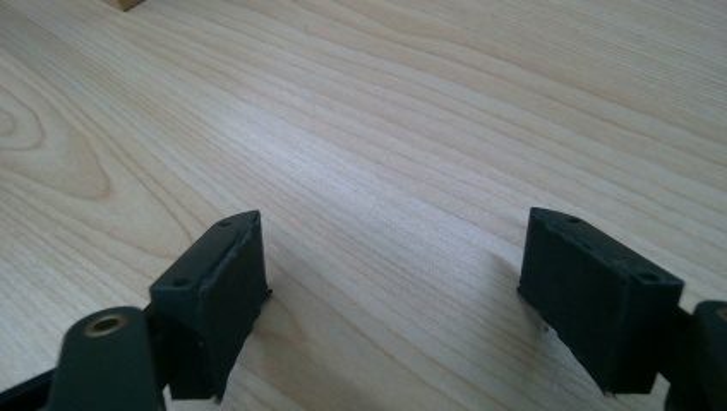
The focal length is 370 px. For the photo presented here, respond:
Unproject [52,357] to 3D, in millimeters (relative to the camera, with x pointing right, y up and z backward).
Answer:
(-80, -39, -95)

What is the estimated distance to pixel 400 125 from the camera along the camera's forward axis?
132 millimetres

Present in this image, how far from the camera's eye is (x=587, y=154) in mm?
126

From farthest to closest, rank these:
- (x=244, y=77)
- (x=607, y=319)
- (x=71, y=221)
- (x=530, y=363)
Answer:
(x=244, y=77) > (x=71, y=221) > (x=530, y=363) > (x=607, y=319)

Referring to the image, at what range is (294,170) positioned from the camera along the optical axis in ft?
0.404

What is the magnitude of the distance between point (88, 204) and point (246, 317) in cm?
7.9

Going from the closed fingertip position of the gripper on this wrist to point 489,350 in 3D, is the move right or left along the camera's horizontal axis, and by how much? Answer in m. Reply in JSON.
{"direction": "right", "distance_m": 0.024}

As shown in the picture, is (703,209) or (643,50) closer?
(703,209)

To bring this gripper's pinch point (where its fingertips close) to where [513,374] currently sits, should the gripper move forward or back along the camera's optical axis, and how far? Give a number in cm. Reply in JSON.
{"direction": "back", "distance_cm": 2.0}

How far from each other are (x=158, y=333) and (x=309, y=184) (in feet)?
0.226

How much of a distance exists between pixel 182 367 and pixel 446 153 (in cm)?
9.8

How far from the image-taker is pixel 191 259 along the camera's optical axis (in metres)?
0.067

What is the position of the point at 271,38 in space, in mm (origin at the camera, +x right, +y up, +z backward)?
(-39, 71, -157)

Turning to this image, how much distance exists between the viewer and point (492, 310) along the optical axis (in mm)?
100

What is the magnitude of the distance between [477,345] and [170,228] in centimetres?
9.4

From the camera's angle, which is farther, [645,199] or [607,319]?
[645,199]

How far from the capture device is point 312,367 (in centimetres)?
9.3

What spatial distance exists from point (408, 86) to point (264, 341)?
102 millimetres

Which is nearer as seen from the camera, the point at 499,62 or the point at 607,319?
the point at 607,319

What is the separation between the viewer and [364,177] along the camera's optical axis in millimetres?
122

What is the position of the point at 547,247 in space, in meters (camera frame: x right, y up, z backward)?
(0.039, -0.009, -0.078)

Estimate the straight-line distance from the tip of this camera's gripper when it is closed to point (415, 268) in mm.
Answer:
14

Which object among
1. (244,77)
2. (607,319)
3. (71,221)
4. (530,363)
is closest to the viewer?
(607,319)

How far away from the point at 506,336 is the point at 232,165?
3.85 inches

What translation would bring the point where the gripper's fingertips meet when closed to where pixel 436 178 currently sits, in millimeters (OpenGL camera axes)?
(15, 15, -9)

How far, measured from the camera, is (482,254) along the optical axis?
0.108 metres

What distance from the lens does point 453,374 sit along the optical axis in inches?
3.64
